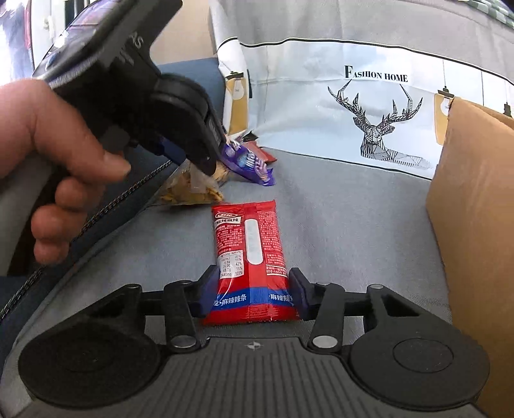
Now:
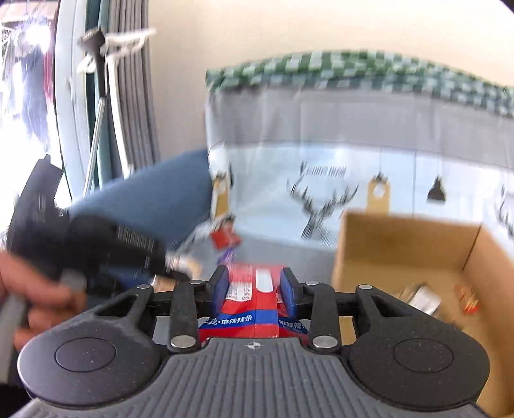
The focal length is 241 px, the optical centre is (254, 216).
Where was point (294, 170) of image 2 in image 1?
[336, 76]
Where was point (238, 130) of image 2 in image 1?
[256, 28]
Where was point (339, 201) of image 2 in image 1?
[401, 115]
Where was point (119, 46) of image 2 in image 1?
out of view
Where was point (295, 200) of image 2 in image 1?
[342, 109]
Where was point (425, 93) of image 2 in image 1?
[481, 10]
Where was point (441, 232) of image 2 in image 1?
out of view
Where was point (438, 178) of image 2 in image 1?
[506, 106]
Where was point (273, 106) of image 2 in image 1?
[303, 0]
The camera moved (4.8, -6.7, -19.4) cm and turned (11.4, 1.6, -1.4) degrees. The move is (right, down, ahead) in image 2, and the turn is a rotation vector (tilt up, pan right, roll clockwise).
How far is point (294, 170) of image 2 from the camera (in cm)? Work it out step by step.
Match in image 1: (336, 76)
Lens distortion: too large to triangulate
Estimated depth: about 63.3 cm
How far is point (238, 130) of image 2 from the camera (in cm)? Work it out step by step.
Match in image 1: (256, 28)
Lens distortion: too large to triangulate
Estimated depth: about 66.4 cm
